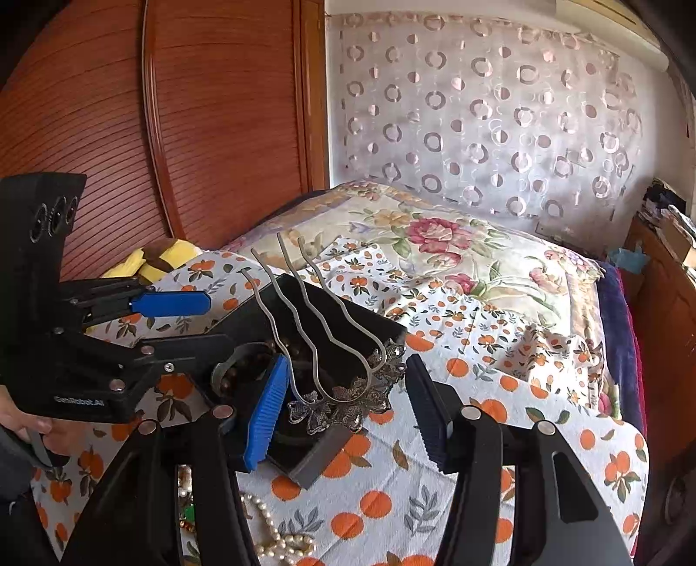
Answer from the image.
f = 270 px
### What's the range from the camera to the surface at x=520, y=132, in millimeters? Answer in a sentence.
The distance between the lens and the surface at x=520, y=132 is 1228 mm.

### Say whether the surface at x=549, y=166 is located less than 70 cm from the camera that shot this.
No

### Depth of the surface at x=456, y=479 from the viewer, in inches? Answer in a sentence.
The camera is separated from the surface at x=456, y=479 by 5.7 in.

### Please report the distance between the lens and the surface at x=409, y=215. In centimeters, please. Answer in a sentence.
In this image, the depth of the surface at x=409, y=215 is roughly 112.3 cm.

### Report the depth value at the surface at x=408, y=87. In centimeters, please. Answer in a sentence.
From the lens, the surface at x=408, y=87 is about 144.5 cm away.

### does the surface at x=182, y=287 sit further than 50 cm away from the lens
No

